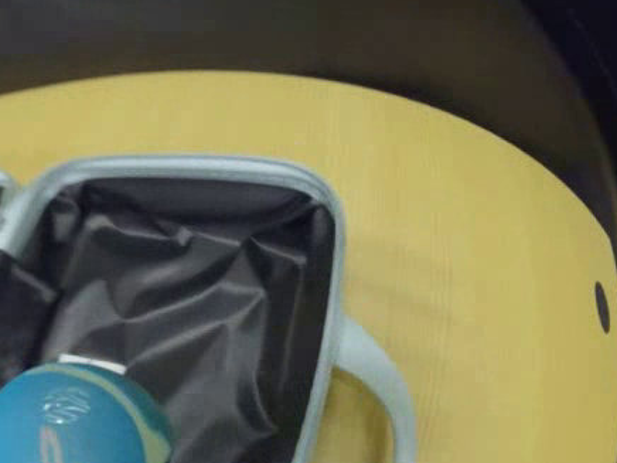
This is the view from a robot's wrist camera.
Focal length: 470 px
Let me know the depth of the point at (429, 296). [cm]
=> The point at (429, 296) sits about 30.9 cm away.
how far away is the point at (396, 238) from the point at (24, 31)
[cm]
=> Around 50.9 cm.
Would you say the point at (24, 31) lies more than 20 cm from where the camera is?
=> Yes.
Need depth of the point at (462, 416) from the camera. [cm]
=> Approximately 25.9 cm.
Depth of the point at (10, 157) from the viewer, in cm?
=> The point at (10, 157) sits about 43.9 cm away.
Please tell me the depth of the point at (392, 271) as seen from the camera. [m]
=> The point at (392, 271) sits about 0.320 m away.
